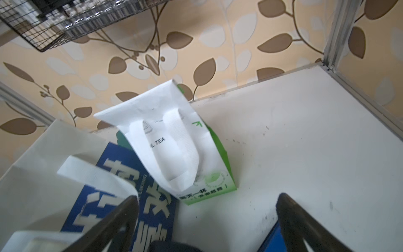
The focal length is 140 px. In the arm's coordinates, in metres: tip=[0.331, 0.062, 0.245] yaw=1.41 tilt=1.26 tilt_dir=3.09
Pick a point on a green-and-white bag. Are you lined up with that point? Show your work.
Green-and-white bag: at (196, 157)
Spot straight below the gripper: (250, 247)
Error right in the image ≈ -0.047 m
Error up in the image ≈ 0.095 m
Image right, in the arm's axes = (cos(yaw), sin(yaw)) = (cos(1.41), sin(1.41)) = (0.160, 0.987)
Image up, in the arm's axes = (-sin(yaw), cos(yaw)) = (-0.987, 0.160)
Move = error right * image right + error up * image up = -0.047 * (0.160, 0.987) + 0.095 * (-0.987, 0.160) = (-0.101, -0.031) m
Goal = tip + move = (0.331, 0.062) + (-0.101, -0.031) = (0.230, 0.031) m
Length of the move = sqrt((-0.101)^2 + (-0.031)^2) = 0.106 m
Lined up (within 0.02 m)? 0.106 >= 0.02, so no
